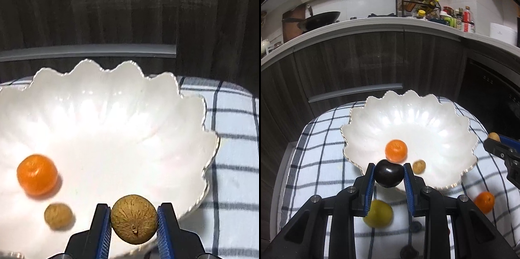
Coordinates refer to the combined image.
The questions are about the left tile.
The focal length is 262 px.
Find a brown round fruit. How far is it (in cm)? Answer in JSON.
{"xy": [133, 218], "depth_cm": 10.7}
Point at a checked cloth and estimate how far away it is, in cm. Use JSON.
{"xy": [257, 170], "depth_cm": 27.9}
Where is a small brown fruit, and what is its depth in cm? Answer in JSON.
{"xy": [59, 216], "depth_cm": 22.7}
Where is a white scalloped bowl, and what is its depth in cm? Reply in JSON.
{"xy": [113, 111], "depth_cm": 35.4}
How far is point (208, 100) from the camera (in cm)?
38.3
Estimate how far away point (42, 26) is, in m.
0.663
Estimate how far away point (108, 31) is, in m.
0.660
